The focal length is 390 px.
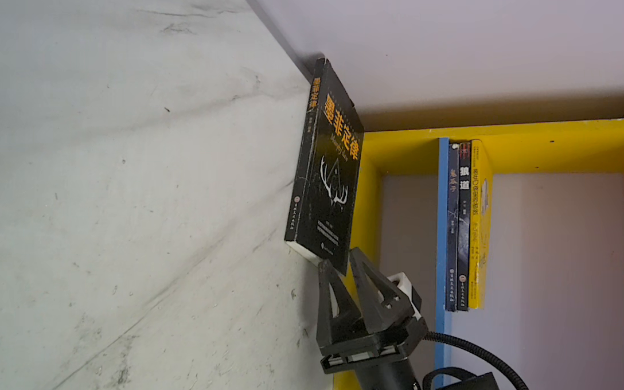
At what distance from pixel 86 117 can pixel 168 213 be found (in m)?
0.071

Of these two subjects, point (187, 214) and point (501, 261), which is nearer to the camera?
point (187, 214)

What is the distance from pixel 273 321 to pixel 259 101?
0.624ft

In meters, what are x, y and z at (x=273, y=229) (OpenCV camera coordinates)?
(-0.036, 0.031, 0.366)

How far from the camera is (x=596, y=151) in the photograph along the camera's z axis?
52.3cm

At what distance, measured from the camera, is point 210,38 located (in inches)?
11.00

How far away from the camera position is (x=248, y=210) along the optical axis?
326 millimetres

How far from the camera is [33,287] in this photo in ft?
0.551

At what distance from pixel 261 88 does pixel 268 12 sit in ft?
0.333

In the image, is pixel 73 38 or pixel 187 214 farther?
pixel 187 214

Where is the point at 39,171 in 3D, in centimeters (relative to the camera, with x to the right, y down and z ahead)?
(-11.8, -0.9, 17.1)

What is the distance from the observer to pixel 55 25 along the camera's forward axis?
0.178 m

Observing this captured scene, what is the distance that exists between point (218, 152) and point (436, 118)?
412 mm

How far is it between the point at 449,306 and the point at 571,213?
0.982 ft

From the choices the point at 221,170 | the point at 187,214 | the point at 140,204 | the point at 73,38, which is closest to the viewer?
the point at 73,38

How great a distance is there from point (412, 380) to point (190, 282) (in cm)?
24.1

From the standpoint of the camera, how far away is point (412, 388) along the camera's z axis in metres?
0.369

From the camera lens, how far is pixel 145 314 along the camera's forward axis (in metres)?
0.224

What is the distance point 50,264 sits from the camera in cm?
17.4

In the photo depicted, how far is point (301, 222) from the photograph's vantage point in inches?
15.75

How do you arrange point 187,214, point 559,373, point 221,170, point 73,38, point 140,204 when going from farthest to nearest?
point 559,373
point 221,170
point 187,214
point 140,204
point 73,38

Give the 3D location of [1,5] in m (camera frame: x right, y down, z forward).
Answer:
(-0.123, -0.070, 0.158)

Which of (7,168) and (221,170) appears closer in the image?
(7,168)
